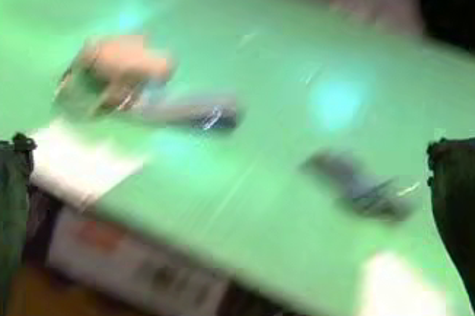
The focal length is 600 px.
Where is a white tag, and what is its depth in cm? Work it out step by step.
Location: (93, 251)
Opposite edges: (54, 234), (218, 308)
Apparent size = √((218 - 54)² + (308 - 234)²) = 180 px
Actual size ≈ 7.9 cm
Depth = focal length · actual size / apparent size = 600 · 7.9 / 180 = 26.3 cm
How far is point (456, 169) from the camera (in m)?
0.094
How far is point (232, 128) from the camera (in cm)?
33.5
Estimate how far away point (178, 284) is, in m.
0.249
